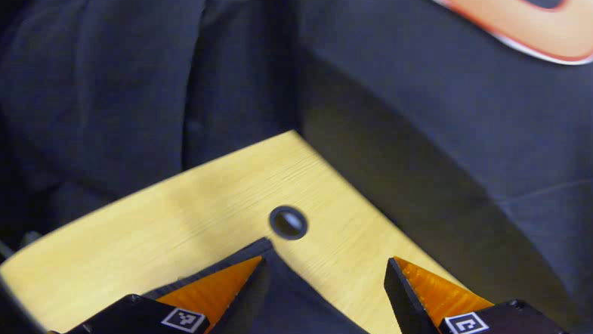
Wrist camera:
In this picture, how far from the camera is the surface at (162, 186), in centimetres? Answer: 33.5 cm
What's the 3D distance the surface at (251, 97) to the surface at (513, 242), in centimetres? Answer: 53.8 cm
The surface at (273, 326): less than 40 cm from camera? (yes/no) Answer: Yes
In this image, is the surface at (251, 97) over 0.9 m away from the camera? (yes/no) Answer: No
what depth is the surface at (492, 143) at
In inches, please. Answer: 7.8 in
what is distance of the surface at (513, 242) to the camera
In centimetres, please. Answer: 21.6 cm
